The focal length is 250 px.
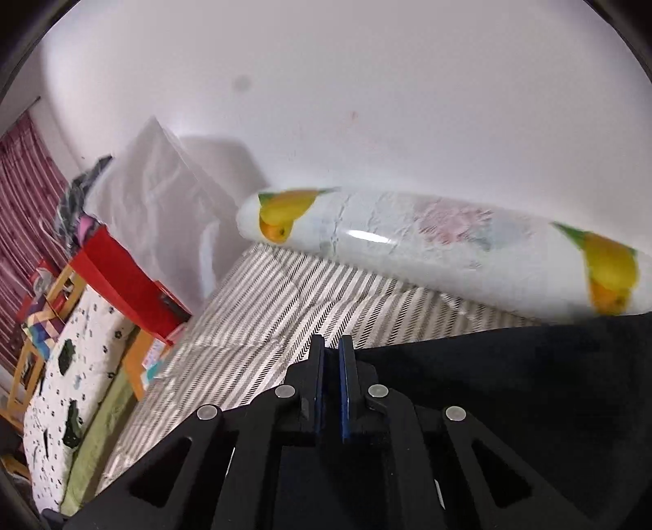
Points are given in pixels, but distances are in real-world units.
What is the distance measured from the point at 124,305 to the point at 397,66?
493mm

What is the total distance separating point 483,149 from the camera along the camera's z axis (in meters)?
0.118

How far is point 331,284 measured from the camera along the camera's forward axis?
18.4 centimetres

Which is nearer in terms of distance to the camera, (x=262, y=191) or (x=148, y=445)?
(x=148, y=445)

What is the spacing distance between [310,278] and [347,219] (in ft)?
0.179

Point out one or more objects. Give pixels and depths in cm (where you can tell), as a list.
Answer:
- dark garment (530, 367)
- striped mattress (285, 301): 18.7 cm

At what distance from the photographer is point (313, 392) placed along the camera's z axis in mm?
80

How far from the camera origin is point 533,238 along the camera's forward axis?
4.31 inches

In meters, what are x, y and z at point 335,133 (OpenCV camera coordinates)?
(0.002, -0.104, 0.168)

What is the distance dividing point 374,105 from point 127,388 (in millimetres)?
738

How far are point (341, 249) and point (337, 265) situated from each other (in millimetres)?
27

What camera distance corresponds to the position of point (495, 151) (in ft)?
0.375

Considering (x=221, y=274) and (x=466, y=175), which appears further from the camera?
(x=221, y=274)

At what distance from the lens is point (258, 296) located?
0.652 ft

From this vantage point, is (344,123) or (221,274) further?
(221,274)

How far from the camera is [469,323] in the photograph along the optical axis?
0.134 metres

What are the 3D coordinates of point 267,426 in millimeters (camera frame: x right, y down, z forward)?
(-18, 43, 61)

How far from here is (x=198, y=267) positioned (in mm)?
277
